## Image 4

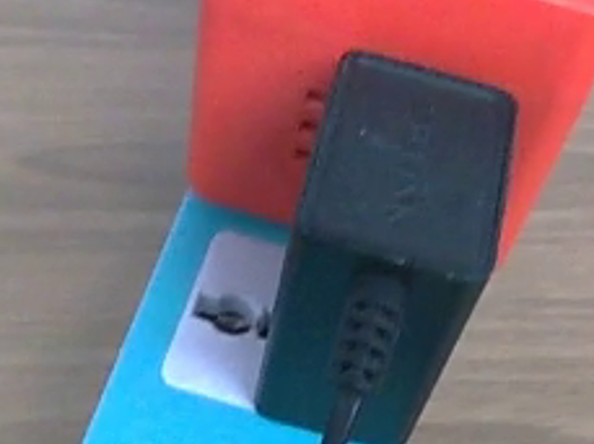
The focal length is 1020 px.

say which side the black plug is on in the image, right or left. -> right
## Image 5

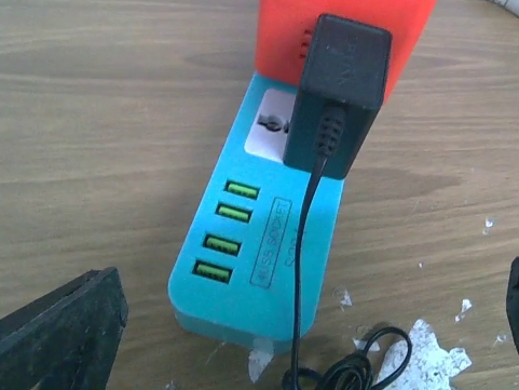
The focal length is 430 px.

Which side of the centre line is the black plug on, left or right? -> right
